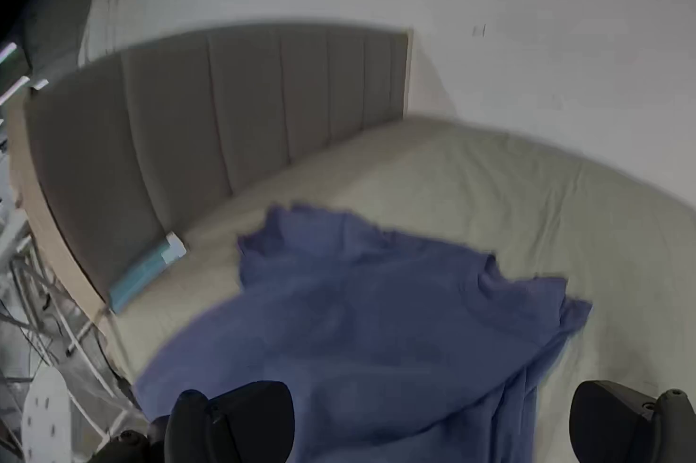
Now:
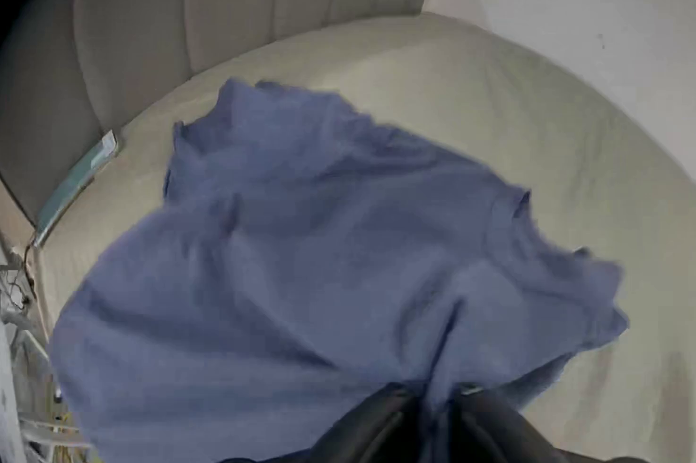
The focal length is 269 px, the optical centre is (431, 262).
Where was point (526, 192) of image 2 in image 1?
[490, 254]
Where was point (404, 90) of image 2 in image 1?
[398, 198]
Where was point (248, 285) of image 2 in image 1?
[316, 332]
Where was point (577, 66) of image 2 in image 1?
[541, 131]
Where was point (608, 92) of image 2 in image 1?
[573, 146]
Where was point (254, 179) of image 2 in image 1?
[308, 272]
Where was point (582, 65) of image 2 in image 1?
[544, 130]
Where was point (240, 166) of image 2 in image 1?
[296, 264]
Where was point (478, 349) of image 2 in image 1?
[465, 356]
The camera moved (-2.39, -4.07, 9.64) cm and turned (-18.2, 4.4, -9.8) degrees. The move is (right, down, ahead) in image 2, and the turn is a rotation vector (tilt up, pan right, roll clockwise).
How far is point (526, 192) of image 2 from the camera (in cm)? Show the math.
Match in image 1: (490, 254)
Lens distortion: small
With the camera's turn undone = (490, 254) rotated by (18.2, -4.4, 9.8) degrees = (479, 175)
Disparity in x = 479 − 526 = -47 px
Pixels from centre = 479 − 431 = 48 px
Depth = (focal length × move right − pixels from centre × move ahead) / disparity = (269 × (-2.39) − 48 × 9.64) / (-47) = (-642.91 − 462.72) / (-47) = -1105.63 / (-47) = 23.5 cm
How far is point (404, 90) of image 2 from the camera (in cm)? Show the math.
Match in image 1: (398, 198)
Lens distortion: too large to triangulate
Depth by eye ≈ 28.9 cm
